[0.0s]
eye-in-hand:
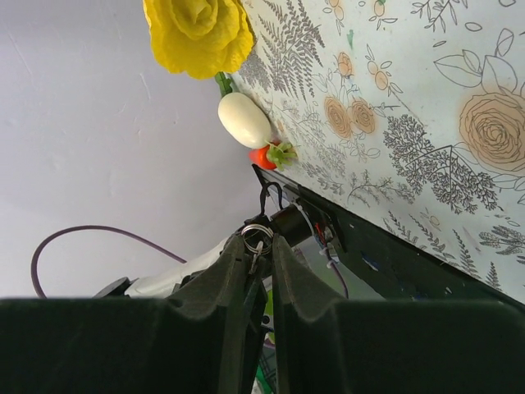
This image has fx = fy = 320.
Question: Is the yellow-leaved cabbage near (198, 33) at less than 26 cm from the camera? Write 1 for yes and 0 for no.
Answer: 0

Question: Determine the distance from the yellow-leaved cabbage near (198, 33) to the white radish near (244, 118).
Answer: Around 13.6 cm, point to point.

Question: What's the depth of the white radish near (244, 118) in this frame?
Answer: Estimated at 47.0 cm.

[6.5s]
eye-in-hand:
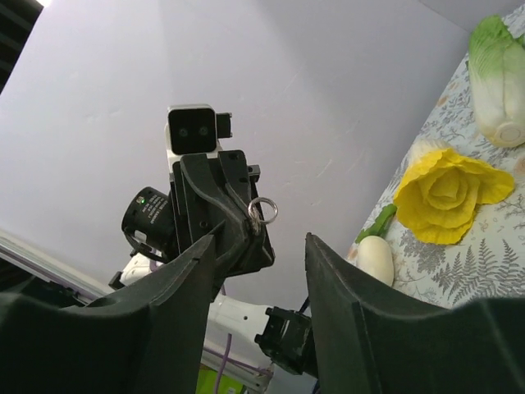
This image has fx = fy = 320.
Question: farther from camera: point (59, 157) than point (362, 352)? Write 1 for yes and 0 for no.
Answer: 1

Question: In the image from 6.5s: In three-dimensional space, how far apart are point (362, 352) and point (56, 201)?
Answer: Approximately 92.1 cm.

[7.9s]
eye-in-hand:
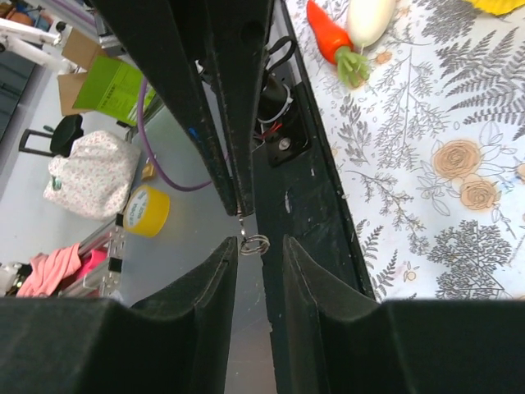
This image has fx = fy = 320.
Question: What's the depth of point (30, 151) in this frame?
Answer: Its depth is about 191.1 cm.

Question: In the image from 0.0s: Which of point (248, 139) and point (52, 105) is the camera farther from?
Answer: I'd go with point (52, 105).

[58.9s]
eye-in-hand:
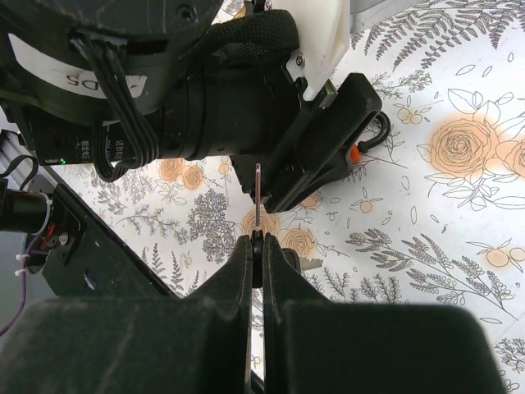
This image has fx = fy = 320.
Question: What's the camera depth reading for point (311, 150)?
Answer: 17.5 cm from the camera.

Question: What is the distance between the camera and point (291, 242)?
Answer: Close to 27.7 cm.

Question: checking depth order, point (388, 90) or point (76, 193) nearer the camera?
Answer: Point (388, 90) is nearer.

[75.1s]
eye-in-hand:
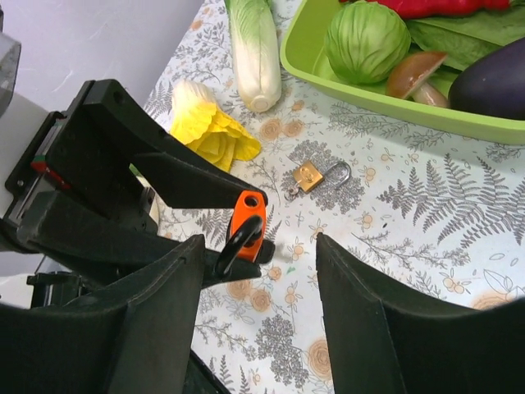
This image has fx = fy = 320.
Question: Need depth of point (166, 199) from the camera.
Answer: Point (166, 199) sits about 23.1 cm away.

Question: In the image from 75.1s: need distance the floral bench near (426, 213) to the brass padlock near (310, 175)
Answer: Close to 14.6 cm.

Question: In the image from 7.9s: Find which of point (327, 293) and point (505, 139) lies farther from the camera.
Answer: Probably point (505, 139).

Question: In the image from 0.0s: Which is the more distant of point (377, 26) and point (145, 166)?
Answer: Point (145, 166), it's more distant.

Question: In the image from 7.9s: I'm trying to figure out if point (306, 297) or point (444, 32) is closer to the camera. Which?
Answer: It's point (306, 297).

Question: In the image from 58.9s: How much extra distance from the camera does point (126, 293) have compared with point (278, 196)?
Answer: Something like 18.1 cm.

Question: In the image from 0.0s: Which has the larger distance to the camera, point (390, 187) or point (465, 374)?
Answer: I'd go with point (390, 187).

